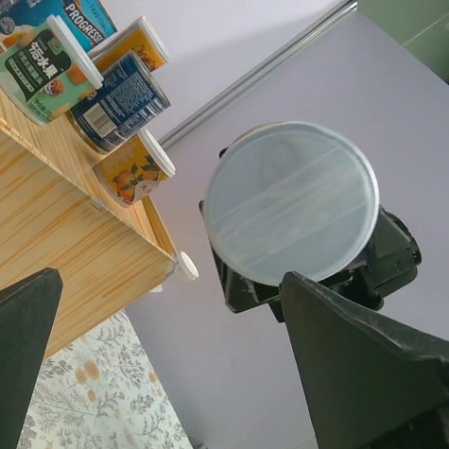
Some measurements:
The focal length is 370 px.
Input: If they were matching objects, which would take up fewer pixels in this wrist-camera shot, the short yellow-labelled can near (136, 167) or the pull-tab lid near (291, 202)?
Output: the short yellow-labelled can
Input: To reach the short yellow-labelled can near (136, 167) starting at the pull-tab lid near (291, 202), which would be the wrong way to move in the image, left or right?
Output: right
Input: If the camera had to face the short yellow-labelled can near (136, 167) squarely, which way would it rotate, right or left?
Output: left
